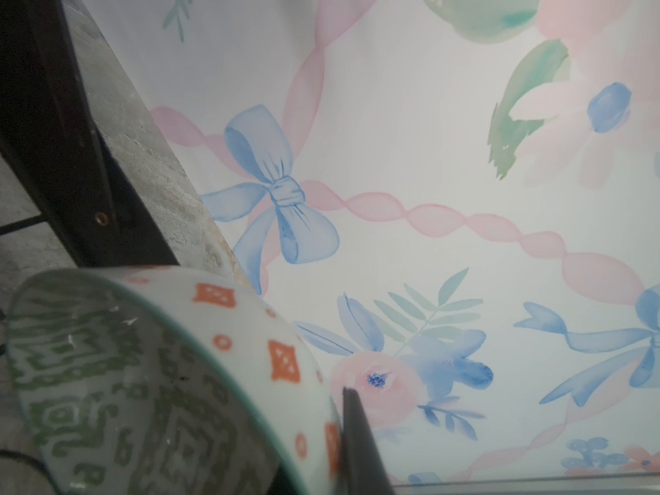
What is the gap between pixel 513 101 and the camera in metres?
0.206

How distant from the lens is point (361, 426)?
0.245ft

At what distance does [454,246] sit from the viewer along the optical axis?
263 mm

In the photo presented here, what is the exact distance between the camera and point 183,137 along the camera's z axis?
23.8 cm

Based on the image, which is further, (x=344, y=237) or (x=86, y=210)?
(x=344, y=237)

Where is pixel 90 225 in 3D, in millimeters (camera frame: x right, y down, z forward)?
(-101, -9, 117)

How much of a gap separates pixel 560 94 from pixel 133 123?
316 mm

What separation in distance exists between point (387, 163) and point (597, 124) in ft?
0.512

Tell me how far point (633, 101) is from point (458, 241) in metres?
0.148

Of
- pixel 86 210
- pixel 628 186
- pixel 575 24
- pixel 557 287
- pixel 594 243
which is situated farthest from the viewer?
pixel 557 287

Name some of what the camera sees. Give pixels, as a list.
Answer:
- grey-green patterned bowl [134,376]

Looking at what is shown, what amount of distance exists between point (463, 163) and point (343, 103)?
4.28 inches

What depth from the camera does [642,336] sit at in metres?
0.285

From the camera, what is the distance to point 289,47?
0.204m

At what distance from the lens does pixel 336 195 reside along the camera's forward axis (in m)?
0.252

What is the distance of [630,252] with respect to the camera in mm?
248

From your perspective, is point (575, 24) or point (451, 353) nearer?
point (575, 24)

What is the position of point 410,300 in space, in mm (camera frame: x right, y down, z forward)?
(86, 53, 296)
